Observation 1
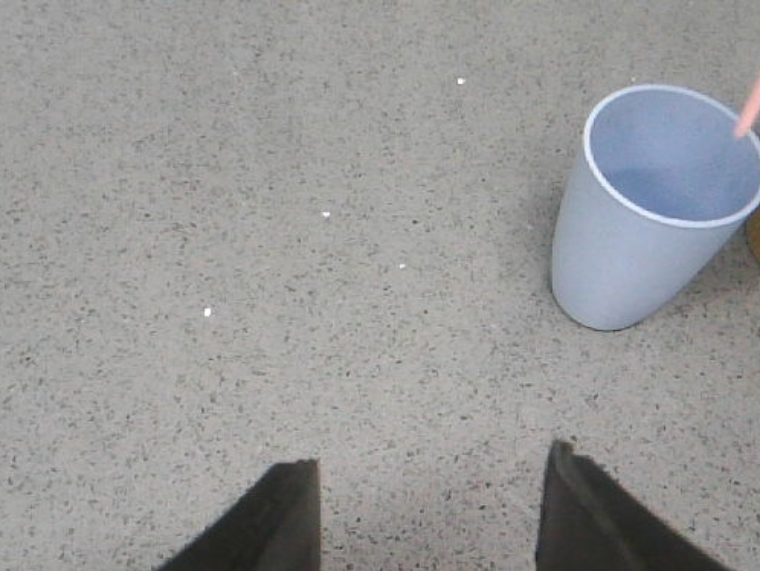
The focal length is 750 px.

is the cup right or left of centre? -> right
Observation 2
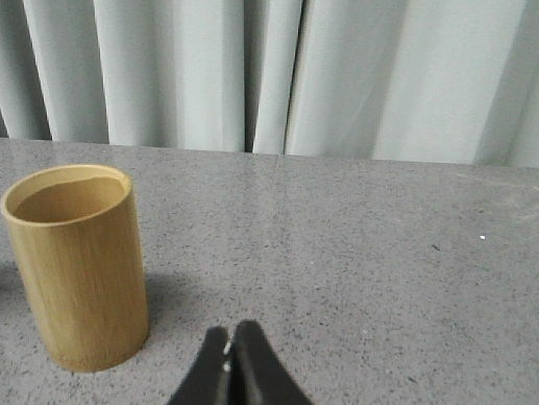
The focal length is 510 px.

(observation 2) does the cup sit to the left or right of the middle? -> left
